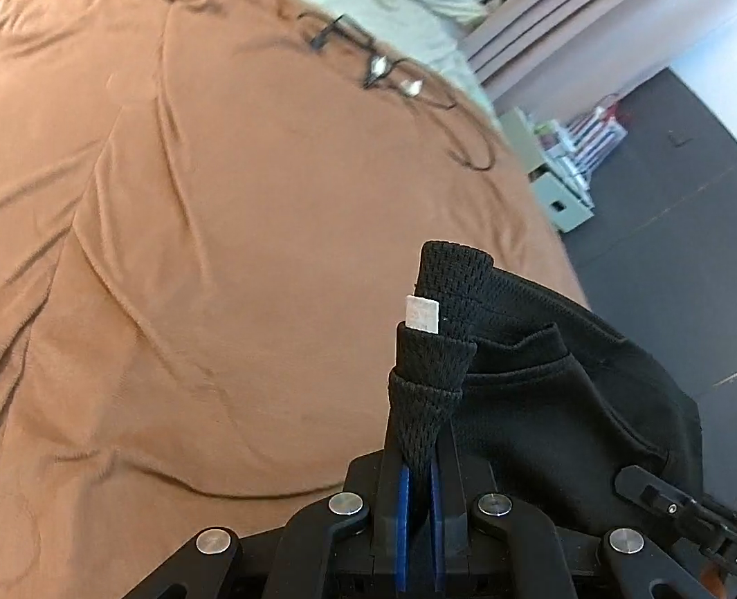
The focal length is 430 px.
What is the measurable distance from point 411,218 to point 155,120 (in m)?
0.299

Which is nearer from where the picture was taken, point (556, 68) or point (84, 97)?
point (84, 97)

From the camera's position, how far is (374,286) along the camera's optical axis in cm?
39.1

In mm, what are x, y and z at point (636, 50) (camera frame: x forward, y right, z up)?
(1201, 1013, 991)

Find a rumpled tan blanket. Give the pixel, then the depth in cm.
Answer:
(135, 244), 26.0 cm

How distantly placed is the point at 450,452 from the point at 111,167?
0.316 meters

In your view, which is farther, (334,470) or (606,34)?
(606,34)

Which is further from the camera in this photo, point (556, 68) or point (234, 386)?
point (556, 68)

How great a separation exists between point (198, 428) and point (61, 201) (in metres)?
0.184

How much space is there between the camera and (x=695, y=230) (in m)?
1.209

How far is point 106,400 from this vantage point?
0.650ft

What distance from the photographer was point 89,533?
155 millimetres

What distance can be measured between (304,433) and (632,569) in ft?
0.762

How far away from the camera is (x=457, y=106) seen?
74.0 cm

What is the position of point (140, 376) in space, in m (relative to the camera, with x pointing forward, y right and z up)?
(0.222, -0.135, -0.044)

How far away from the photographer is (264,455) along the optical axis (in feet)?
0.775

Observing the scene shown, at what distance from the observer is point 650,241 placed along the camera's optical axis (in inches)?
52.75

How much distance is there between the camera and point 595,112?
1.392 metres
